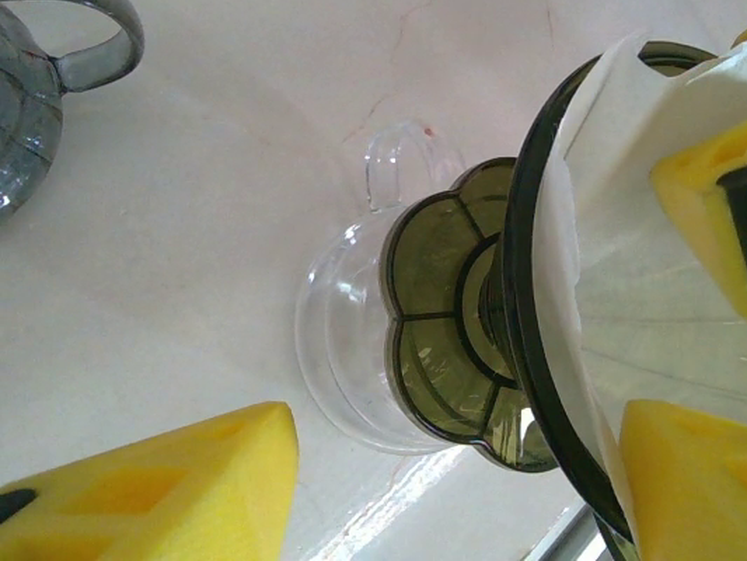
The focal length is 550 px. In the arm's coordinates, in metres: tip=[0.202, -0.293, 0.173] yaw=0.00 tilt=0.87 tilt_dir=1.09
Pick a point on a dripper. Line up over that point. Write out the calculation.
Dripper: at (449, 309)
Going straight down, the gripper lands at: (276, 406)
Offset right in the picture ≈ 0.027 m
Offset up in the picture ≈ 0.029 m
Picture right, in the arm's axes = (cos(yaw), sin(yaw)) = (cos(0.00), sin(0.00)) = (1.000, 0.000)
Picture up, in the arm's axes = (-sin(yaw), cos(yaw)) = (0.000, 1.000)
Move = offset right × picture right + offset up × picture up = 0.027 × (1.000, 0.000) + 0.029 × (0.000, 1.000) = (0.027, 0.029) m
Target = tip + move = (0.202, -0.293) + (0.027, 0.029) = (0.229, -0.264) m
Length of the move = √(0.027² + 0.029²) = 0.040 m
Lined up already (within 0.02 m)? 0.040 ≥ 0.02, so no
